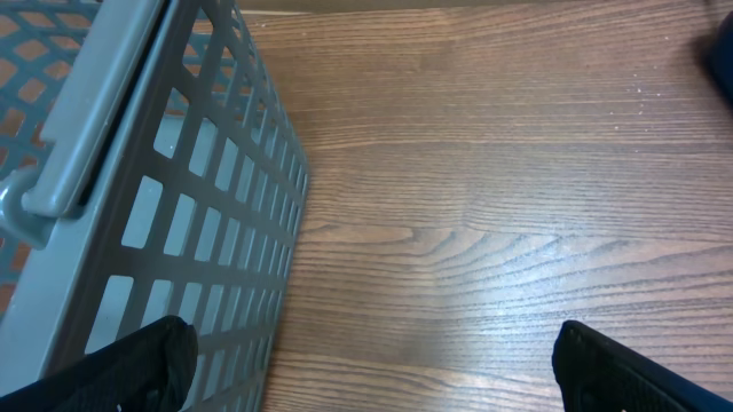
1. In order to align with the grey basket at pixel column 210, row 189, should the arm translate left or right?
Left
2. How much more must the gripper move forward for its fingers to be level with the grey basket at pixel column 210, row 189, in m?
0.087 m
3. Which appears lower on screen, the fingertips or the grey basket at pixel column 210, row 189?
The fingertips
